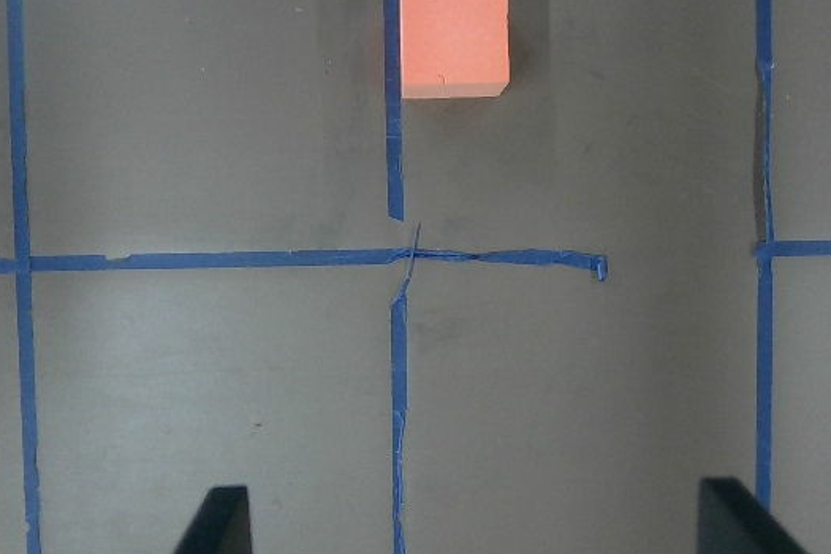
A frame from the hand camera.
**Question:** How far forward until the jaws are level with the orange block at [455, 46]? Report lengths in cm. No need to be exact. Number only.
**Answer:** 27

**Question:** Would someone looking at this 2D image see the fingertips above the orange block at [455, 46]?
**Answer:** no

